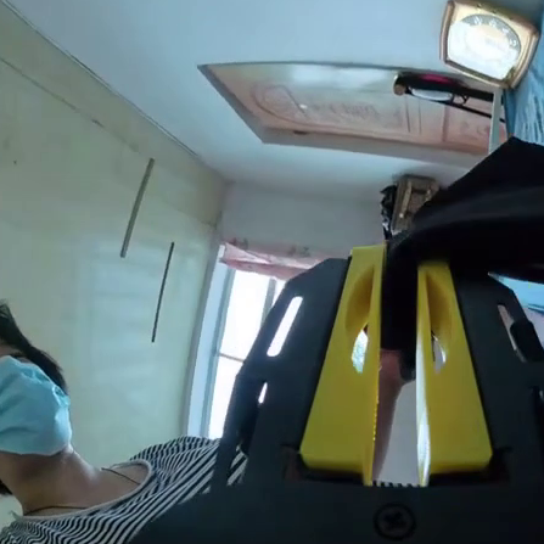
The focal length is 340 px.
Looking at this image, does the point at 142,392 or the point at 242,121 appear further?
the point at 142,392

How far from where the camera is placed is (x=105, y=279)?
3.596 m

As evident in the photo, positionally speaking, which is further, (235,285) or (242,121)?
(235,285)

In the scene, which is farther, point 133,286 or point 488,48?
point 133,286

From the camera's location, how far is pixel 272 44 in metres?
1.887

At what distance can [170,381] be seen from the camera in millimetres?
4834

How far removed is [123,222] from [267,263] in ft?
6.254

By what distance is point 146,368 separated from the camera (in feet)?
14.344

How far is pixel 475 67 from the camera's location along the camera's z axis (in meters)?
1.311

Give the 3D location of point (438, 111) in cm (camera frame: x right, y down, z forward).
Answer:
(109.7, -114.6, 203.4)

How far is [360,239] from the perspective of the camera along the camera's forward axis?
4026 millimetres

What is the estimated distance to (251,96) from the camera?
2709 mm

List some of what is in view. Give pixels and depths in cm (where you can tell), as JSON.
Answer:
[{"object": "window", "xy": [234, 347]}, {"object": "wall clock", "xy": [487, 40], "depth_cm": 111.6}]

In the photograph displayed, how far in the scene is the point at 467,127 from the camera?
6.875 ft

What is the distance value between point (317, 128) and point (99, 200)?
2.246m

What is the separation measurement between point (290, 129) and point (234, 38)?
4.610 feet

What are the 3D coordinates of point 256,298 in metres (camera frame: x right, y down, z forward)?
(-0.237, 0.381, 5.078)

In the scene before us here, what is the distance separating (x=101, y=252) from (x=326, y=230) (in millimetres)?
2637
